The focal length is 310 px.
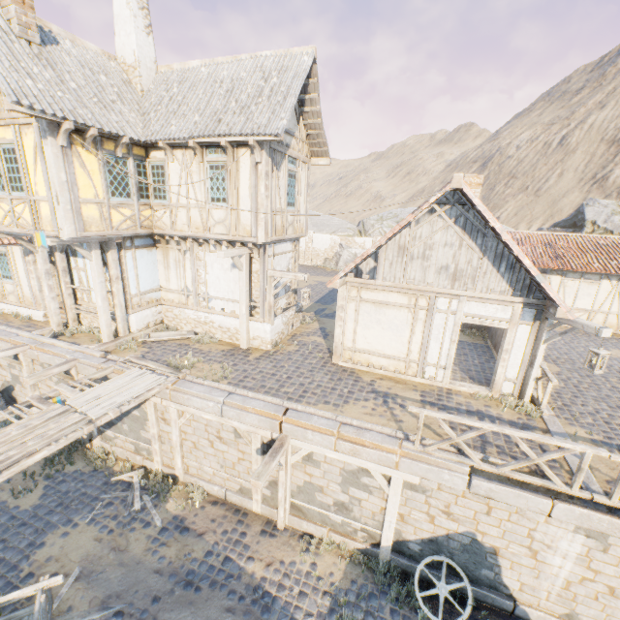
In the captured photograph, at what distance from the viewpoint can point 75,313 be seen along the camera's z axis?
1251 centimetres

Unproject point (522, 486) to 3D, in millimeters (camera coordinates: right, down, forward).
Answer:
(4279, 3558, 6238)

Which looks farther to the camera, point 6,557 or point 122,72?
point 122,72

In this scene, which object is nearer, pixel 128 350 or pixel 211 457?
pixel 211 457

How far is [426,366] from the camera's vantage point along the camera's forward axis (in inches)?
386

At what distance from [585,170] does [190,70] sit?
55.6 metres

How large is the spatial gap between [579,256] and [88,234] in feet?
68.7

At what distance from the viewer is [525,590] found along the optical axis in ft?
22.2

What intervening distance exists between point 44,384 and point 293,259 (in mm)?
10348

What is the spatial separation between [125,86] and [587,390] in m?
18.6

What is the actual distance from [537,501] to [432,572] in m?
3.21

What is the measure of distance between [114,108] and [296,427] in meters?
11.1

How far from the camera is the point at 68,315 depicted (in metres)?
12.4

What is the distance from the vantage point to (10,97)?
22.7ft

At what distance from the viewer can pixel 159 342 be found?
11.9 metres

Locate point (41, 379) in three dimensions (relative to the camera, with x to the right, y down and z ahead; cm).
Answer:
(-791, 204, 912)

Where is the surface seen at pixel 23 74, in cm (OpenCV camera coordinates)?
(-704, -580, 762)

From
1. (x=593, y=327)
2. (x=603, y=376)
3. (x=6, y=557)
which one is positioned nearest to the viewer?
(x=593, y=327)

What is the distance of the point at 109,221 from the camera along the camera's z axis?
32.3 ft

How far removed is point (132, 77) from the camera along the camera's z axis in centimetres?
1128

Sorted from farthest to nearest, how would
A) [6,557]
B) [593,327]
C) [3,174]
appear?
[3,174], [6,557], [593,327]

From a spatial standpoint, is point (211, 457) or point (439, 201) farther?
point (211, 457)

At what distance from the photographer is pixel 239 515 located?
29.0 ft
